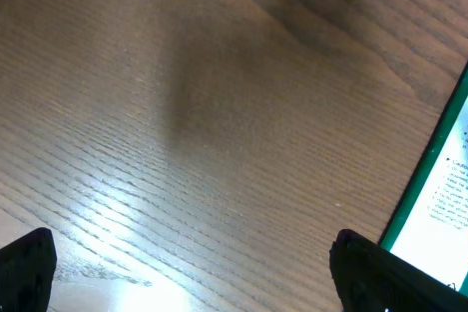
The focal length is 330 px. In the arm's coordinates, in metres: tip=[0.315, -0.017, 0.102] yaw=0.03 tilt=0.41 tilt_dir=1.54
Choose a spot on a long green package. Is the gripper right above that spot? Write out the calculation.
Long green package: pixel (445, 233)
Going straight down, the gripper lands at: (184, 178)
Error right in the image ≈ 0.160 m
Error up in the image ≈ -0.031 m
Image right, in the arm's axes = (cos(yaw), sin(yaw)) = (cos(0.03), sin(0.03)) = (1.000, 0.030)
Image up, in the arm's axes = (-sin(yaw), cos(yaw)) = (-0.030, 1.000)
Move = error right × image right + error up × image up = 0.160 × (1.000, 0.030) + (-0.031) × (-0.030, 1.000) = (0.161, -0.026) m
Target = tip + move = (0.315, -0.017) + (0.161, -0.026) = (0.476, -0.043) m
Distance to move = √(0.161² + (-0.026)²) = 0.163 m
Lined up (within 0.02 m)? 0.163 ≥ 0.02, so no
